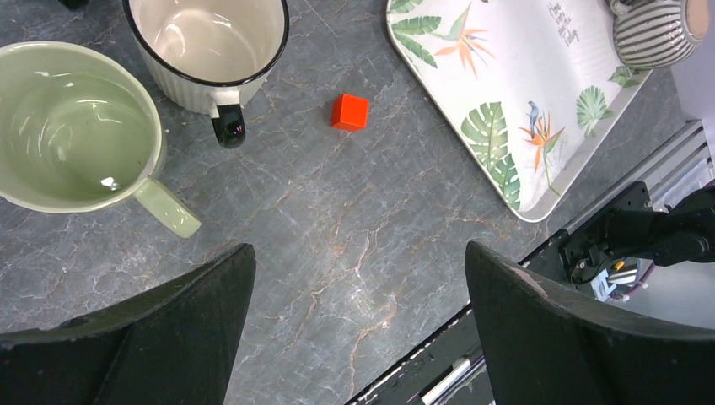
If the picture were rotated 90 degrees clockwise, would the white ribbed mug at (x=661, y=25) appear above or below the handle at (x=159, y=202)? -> Below.
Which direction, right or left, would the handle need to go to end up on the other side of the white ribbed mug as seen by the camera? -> Right.
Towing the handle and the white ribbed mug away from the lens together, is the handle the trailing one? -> Yes.
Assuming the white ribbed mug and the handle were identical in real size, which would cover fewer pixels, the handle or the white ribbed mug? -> The white ribbed mug.
